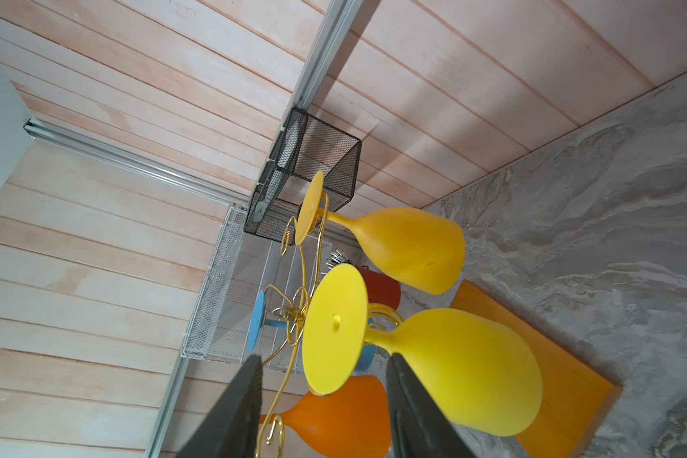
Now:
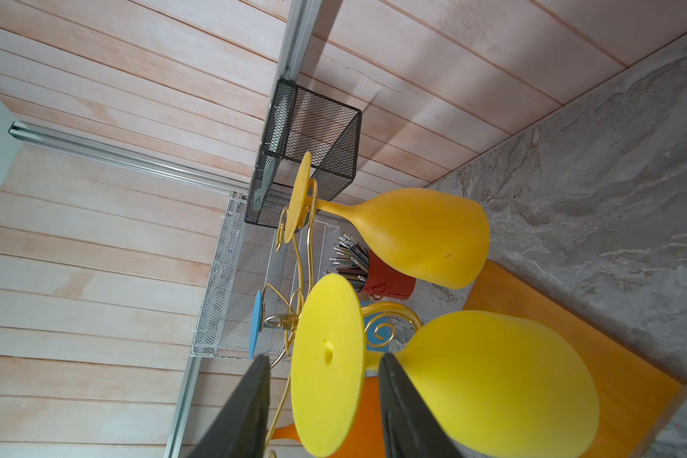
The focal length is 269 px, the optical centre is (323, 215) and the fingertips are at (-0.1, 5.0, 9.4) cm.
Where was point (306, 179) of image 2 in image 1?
[320, 191]
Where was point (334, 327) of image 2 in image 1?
[342, 305]
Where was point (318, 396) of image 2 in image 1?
[329, 354]
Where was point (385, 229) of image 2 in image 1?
[380, 239]
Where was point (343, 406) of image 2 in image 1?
[346, 358]
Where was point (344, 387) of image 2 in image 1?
[348, 347]
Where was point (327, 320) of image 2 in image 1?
[337, 300]
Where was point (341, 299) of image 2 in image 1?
[351, 283]
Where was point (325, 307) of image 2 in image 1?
[336, 289]
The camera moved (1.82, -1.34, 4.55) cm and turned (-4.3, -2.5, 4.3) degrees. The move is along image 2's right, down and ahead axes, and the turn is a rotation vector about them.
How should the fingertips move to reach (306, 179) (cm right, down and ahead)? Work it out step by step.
In image 1: (320, 191)
Lens distortion: small
Corrected for the turn = (320, 191) rotated by (4.3, 2.5, -4.3) degrees = (329, 170)
Disparity in x = 329 - 306 = 23 px
Pixels from centre = 329 - 323 = 6 px
Depth = (focal length * move right - pixels from centre * move ahead) / disparity = (269 * 1.82 - 6 * 4.55) / 23 = (489.58 - 27.3) / 23 = 462.28 / 23 = 20.1 cm
Right of the camera ~ -1.2 cm
Down from the camera ~ -2.5 cm
From the fingertips = (right, down, depth) - fingertips = (-1.2, -2.5, 20.1) - (-0.1, 5.0, 9.4) = (-1.1, -7.5, 10.7) cm
Would closing now pinch that exact spot? no
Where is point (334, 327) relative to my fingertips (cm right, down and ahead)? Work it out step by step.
In image 1: (342, 305)
Lens distortion: small
Corrected for the turn = (342, 305) rotated by (4.3, 2.5, -4.3) degrees = (359, 281)
Disparity in y = 281 - 327 = -46 px
Pixels from centre = 281 - 215 = 66 px
Depth = (focal length * move down - pixels from centre * move ahead) / disparity = (269 * (-1.34) - 66 * 4.55) / (-46) = (-360.46 - 300.3) / (-46) = -660.76 / (-46) = 14.4 cm
Right of the camera ~ 0.6 cm
Down from the camera ~ 5.6 cm
From the fingertips = (right, down, depth) - fingertips = (0.6, 5.6, 14.4) - (-0.1, 5.0, 9.4) = (0.7, 0.6, 5.0) cm
Would closing now pinch that exact spot? no
